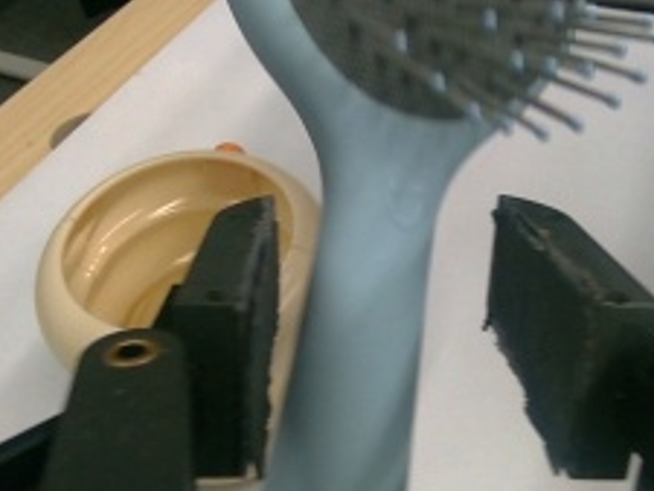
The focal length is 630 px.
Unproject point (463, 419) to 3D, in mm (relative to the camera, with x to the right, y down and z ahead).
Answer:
(58, 74, 272)

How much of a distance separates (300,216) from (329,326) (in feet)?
0.34

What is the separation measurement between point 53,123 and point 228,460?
16.94 inches

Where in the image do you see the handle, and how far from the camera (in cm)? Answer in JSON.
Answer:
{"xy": [361, 294], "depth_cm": 11.7}

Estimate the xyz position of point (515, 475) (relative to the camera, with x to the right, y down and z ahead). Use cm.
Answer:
(7.6, 9.1, 25.6)

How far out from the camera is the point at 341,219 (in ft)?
0.39

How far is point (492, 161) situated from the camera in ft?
1.22

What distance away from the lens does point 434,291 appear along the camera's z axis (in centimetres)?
31.4

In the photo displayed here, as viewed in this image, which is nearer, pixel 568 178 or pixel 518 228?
pixel 518 228

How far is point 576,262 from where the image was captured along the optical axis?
82 millimetres

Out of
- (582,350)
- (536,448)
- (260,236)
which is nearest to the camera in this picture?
(582,350)

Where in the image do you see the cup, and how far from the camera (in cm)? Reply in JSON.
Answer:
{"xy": [138, 245], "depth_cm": 25.4}

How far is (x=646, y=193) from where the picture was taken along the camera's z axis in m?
0.35

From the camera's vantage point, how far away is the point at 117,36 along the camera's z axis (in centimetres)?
52.1

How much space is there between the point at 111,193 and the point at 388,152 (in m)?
0.15

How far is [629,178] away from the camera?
0.36 metres

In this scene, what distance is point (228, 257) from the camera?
3.49 inches

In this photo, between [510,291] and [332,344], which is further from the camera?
[332,344]

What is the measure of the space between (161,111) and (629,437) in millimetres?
388
